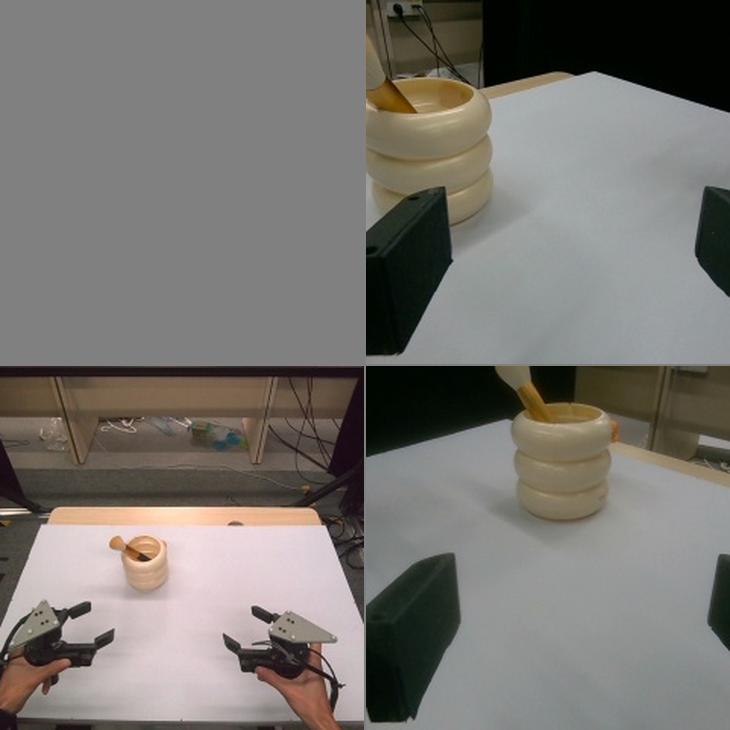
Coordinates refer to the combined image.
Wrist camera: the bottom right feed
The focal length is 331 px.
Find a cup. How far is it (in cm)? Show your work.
Position in the image: (562, 461)
Opposite edges: (515, 461), (610, 461)
Span in the image = 610 − 515 = 95 px
True span ≈ 9.6 cm
Distance = focal length × true span ÷ span in the image = 331 × 9.6 ÷ 95 = 33.4 cm
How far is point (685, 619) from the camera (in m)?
0.244
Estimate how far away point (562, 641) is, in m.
0.229
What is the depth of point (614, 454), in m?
0.501
